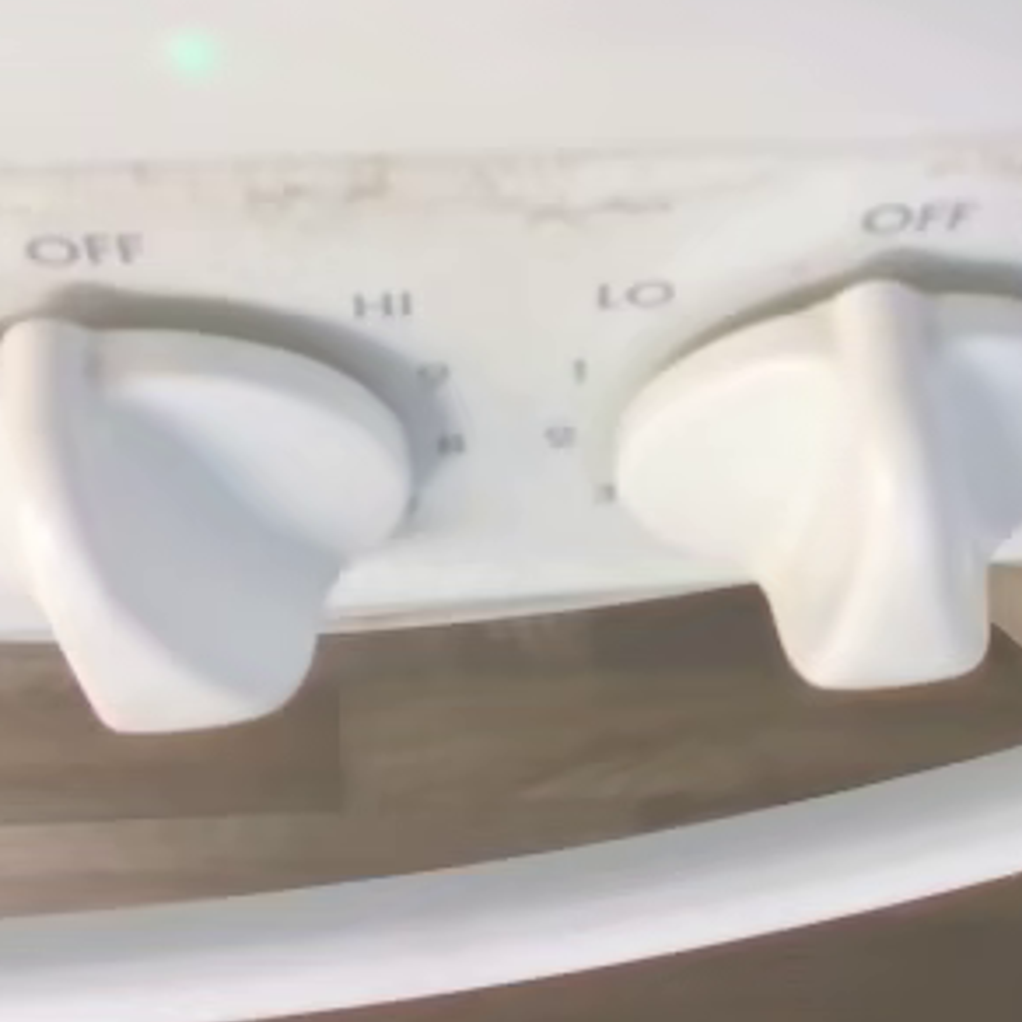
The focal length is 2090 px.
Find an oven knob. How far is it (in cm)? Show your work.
Pixel: (169, 484)
Endpoints: (38, 604), (261, 347)
Size in pixels = √((261 - 38)² + (604 - 347)²) = 340 px
Physical size ≈ 2.8 cm
Depth = focal length · physical size / size in pixels = 2090 · 2.8 / 340 = 17.2 cm
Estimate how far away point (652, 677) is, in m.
1.07
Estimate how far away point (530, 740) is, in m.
1.07
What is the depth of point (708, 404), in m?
0.19
